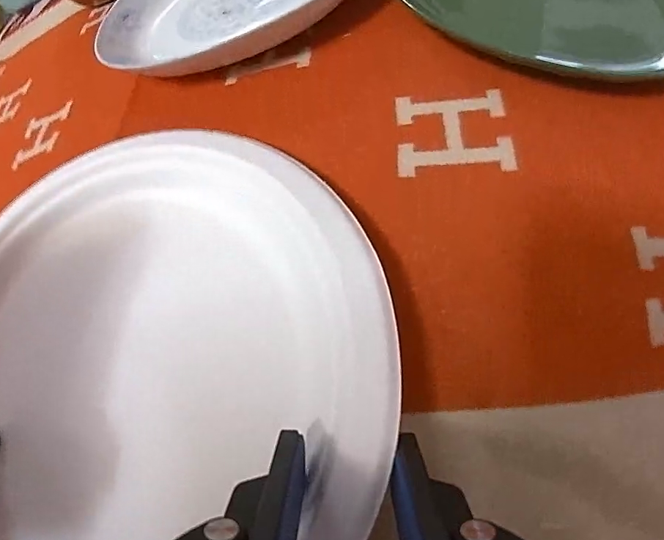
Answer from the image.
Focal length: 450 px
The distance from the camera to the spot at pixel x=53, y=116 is 26 centimetres.
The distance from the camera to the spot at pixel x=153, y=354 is 15 centimetres.
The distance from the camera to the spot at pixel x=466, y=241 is 15 centimetres.
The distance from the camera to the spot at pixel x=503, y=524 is 11 centimetres.
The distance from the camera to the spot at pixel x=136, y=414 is 15 centimetres.
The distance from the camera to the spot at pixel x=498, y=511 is 11 centimetres.
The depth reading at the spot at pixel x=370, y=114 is 18 centimetres.
